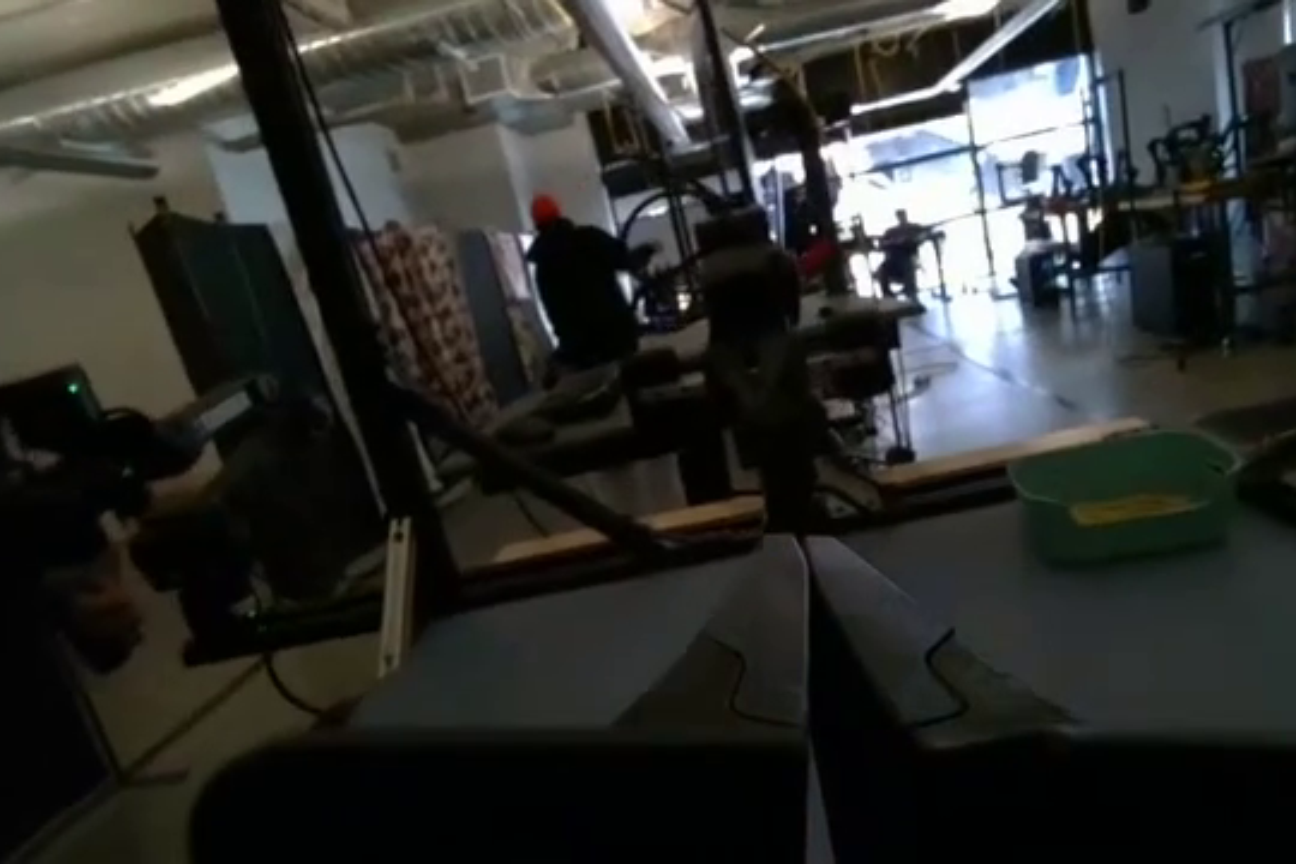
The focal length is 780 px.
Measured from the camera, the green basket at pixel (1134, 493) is 65.5 centimetres away.
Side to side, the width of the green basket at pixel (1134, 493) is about 15.2 centimetres.
